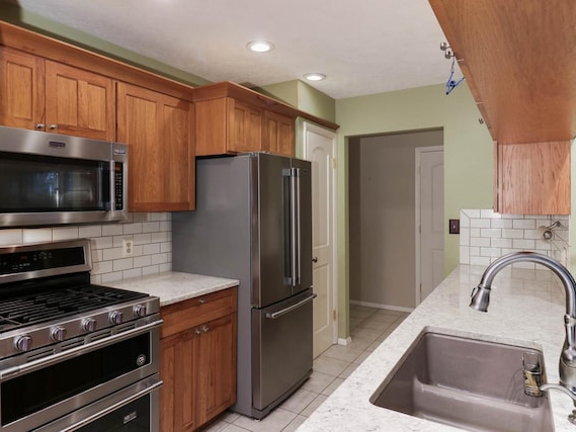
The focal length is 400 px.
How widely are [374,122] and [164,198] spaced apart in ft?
6.85

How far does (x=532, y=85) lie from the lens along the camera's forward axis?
102 cm

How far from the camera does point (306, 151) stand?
11.3 ft

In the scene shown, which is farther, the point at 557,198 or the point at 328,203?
the point at 328,203

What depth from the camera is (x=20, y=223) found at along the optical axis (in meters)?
1.75

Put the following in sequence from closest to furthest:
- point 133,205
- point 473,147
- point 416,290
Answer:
point 133,205 < point 473,147 < point 416,290

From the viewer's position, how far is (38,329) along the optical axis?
1.54m

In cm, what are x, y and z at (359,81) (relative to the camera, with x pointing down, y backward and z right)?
(-110, -330, 58)

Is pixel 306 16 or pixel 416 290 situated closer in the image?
pixel 306 16

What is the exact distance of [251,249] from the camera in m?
2.55

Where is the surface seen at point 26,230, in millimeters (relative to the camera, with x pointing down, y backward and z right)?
(74, -2070, -1364)

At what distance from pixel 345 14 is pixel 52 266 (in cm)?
207

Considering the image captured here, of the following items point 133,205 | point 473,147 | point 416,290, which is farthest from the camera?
point 416,290

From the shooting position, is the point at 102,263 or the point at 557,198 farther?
the point at 102,263

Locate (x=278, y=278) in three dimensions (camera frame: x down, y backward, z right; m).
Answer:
(0.42, -2.72, -0.06)

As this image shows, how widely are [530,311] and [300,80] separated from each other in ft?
7.77

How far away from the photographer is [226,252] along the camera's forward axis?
8.68 ft

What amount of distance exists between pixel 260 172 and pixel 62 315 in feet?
4.48

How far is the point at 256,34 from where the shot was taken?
238cm

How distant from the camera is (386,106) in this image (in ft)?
11.9

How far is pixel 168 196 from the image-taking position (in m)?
2.53

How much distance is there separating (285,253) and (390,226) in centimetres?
269

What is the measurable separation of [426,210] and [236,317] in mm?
3110
